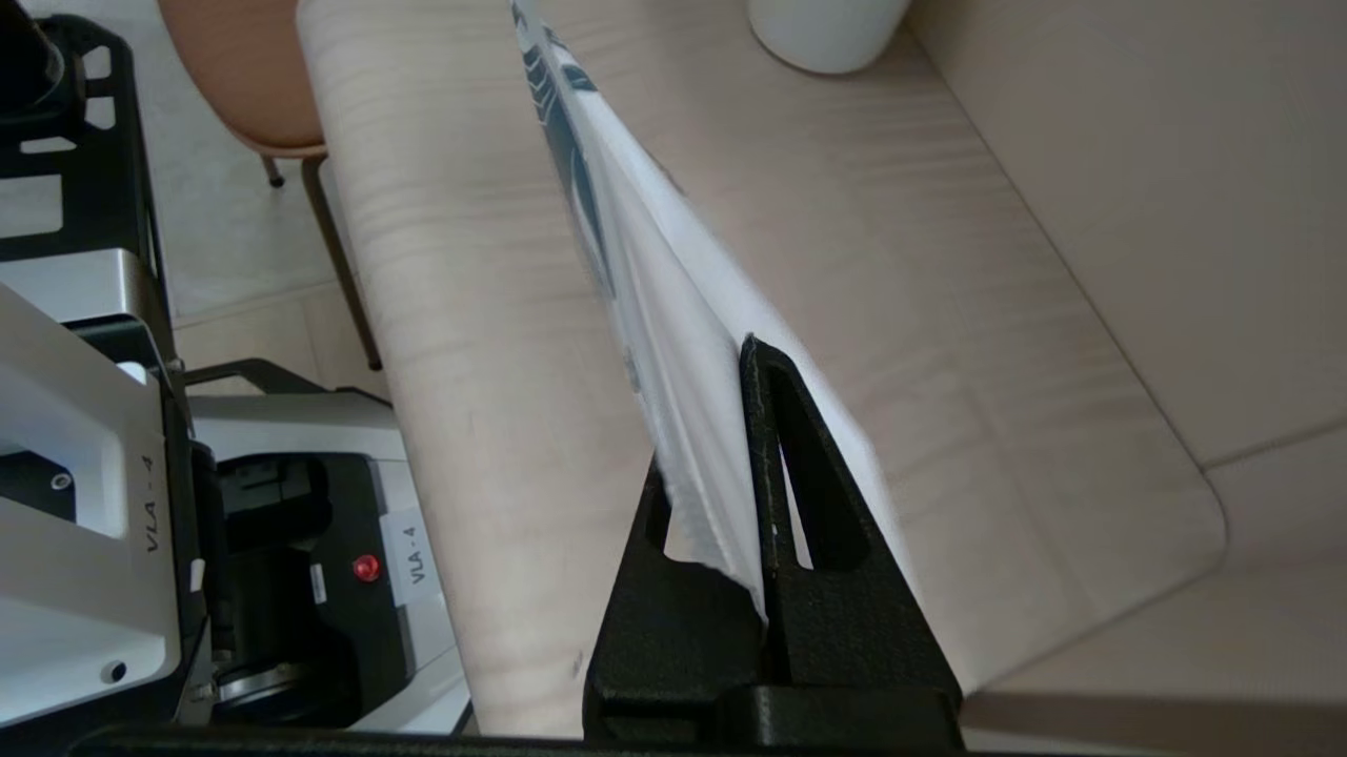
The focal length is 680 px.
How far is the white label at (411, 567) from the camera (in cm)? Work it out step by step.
Real size ≈ 10.6 cm
Edges: (400, 510), (418, 599)
Size in pixels = √((418 - 400)² + (599 - 510)²) = 91 px
Depth = focal length × real size / size in pixels = 680 × 10.6 / 91 = 79.2 cm
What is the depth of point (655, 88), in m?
0.387
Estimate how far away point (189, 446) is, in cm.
47.5
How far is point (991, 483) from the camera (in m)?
0.308
